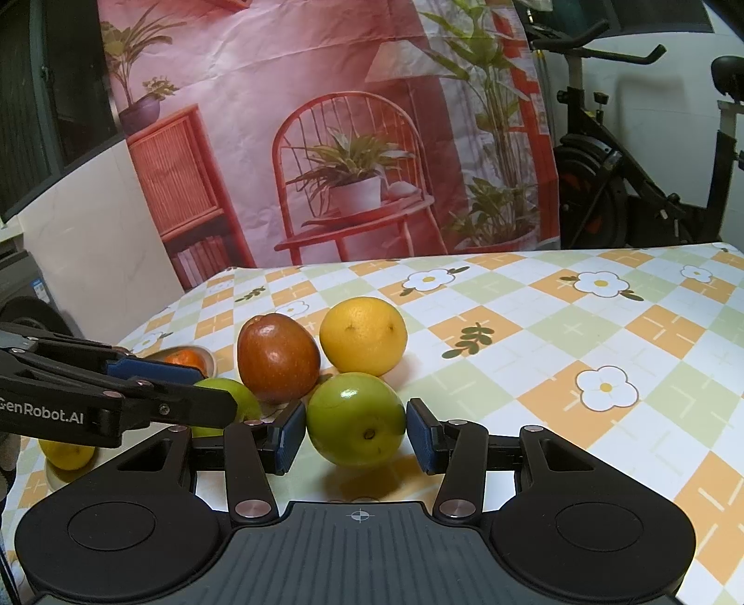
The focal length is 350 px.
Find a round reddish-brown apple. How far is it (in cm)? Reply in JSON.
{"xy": [277, 353], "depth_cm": 22.1}
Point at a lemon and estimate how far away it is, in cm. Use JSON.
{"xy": [362, 332], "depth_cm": 21.2}
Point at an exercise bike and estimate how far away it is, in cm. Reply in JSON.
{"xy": [600, 215], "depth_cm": 93.5}
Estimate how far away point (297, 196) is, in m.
0.83
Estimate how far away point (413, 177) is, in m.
0.89
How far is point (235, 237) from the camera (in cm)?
83.0
